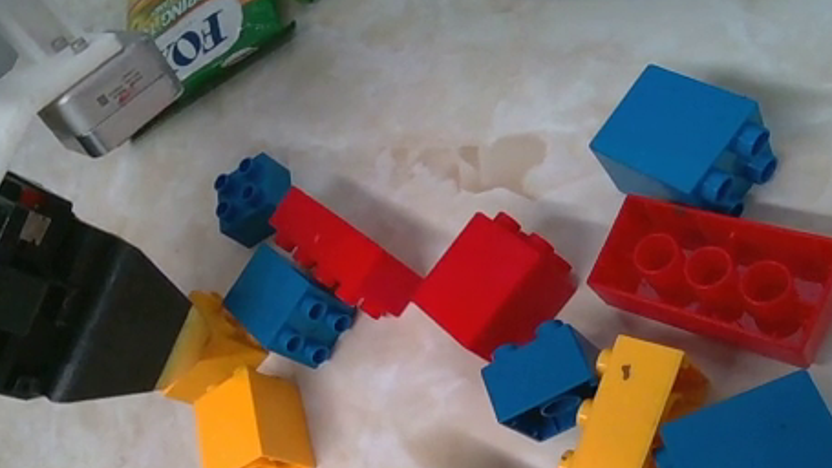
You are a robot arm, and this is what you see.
To sit at the horizontal centre of the frame, the red lego seen at (756, 287) should move left.
Toward the blue lego seen at (682, 141), the red lego seen at (756, 287) needs a camera-frame move of 15 mm to the left, 44 mm up and 13 mm forward.
